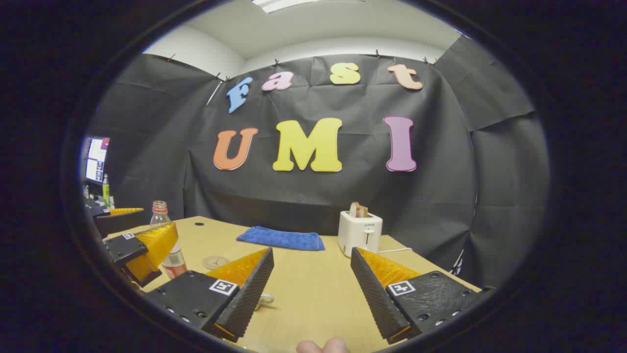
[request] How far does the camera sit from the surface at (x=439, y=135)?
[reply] 569 millimetres
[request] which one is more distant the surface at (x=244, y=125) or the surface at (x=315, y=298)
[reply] The surface at (x=244, y=125)
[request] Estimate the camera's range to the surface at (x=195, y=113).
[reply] 846 millimetres
